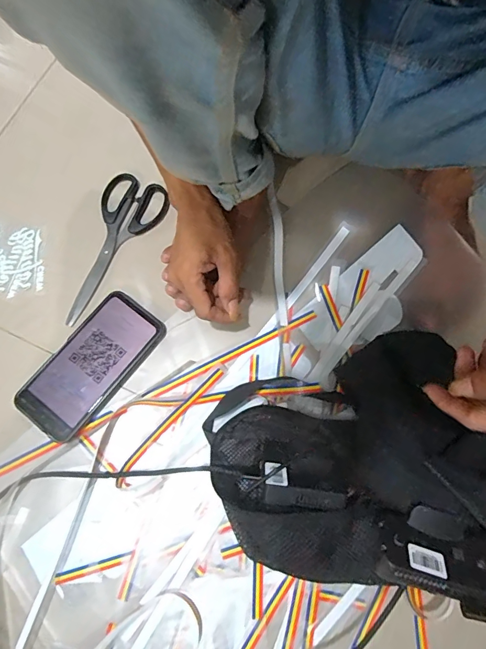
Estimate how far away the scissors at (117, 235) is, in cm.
48.1
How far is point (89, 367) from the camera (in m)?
0.438
